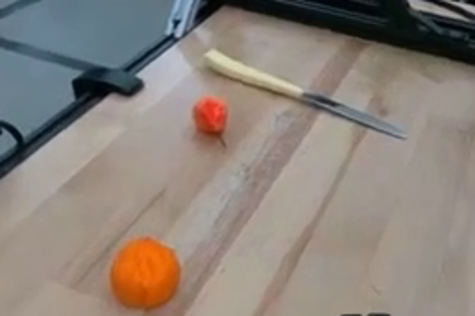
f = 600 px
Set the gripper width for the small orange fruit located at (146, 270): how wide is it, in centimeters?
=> 4.0
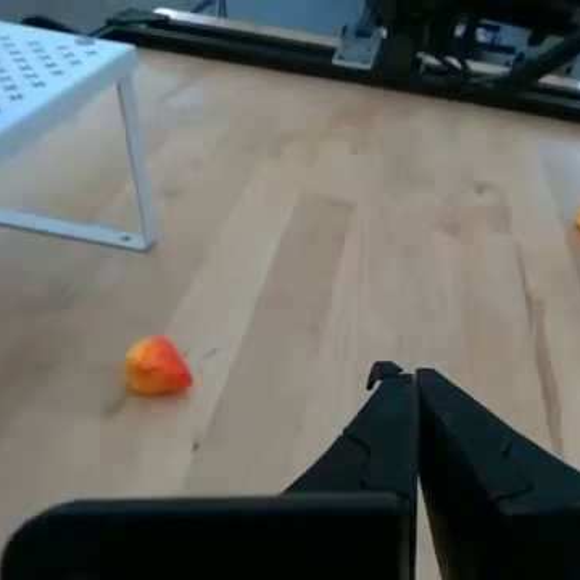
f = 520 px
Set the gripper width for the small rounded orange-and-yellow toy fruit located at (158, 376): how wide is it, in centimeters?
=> 3.1
